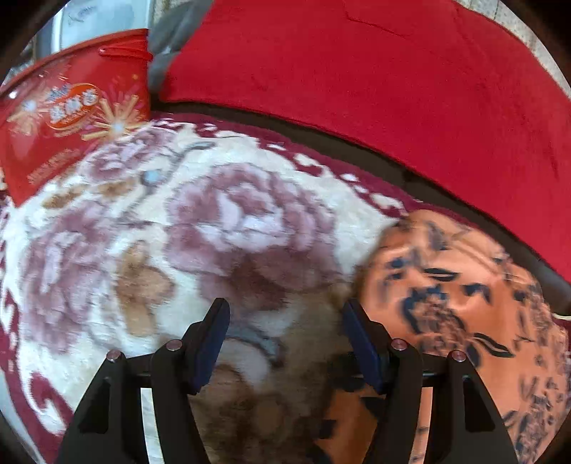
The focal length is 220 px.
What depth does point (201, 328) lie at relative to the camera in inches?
3.25

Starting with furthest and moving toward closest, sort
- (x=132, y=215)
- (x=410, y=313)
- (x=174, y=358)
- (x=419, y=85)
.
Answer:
(x=419, y=85) > (x=132, y=215) > (x=410, y=313) > (x=174, y=358)

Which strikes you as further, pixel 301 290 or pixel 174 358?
pixel 301 290

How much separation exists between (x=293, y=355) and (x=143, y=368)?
0.083 metres

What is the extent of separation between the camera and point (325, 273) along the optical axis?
5.96 inches

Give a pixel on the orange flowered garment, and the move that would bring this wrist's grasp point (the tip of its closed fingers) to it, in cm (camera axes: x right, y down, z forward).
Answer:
[453,296], offset (12.5, 0.3, -0.8)

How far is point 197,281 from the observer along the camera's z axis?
0.417 ft

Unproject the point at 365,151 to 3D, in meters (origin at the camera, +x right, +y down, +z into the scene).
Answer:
(0.116, -0.133, 0.274)

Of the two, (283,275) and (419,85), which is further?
(419,85)

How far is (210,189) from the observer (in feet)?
0.570

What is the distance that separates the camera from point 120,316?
0.325ft

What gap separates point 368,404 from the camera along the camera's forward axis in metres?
0.079

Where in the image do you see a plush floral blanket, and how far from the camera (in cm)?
[200, 228], 14.9 cm

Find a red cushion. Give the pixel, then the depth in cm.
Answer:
[357,71], 23.7 cm

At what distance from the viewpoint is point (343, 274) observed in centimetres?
15.3

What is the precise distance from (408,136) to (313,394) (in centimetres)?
32.4

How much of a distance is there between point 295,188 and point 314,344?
13.5 cm

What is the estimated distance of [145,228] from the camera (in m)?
0.138

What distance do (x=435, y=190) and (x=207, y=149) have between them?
31.4 cm

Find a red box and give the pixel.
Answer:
[67, 114]

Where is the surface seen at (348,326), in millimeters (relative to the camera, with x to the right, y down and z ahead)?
(32, 40, 98)
